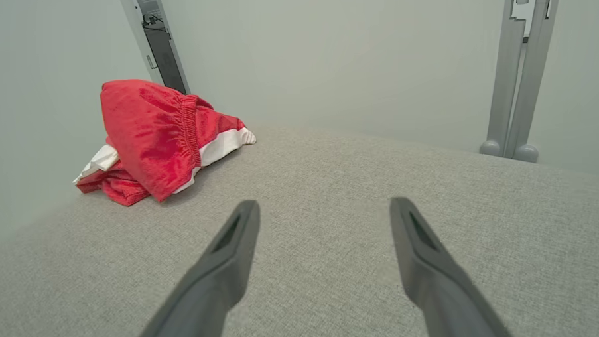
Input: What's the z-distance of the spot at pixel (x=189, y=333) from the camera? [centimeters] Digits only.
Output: 6.4
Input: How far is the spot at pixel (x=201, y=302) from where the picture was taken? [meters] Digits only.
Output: 0.071
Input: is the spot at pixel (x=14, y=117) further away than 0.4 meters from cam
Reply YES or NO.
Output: YES.
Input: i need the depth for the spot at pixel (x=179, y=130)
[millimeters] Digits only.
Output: 402
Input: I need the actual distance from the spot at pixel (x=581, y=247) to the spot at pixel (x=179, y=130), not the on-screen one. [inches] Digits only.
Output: 15.9
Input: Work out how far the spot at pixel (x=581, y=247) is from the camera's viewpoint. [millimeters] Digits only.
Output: 224
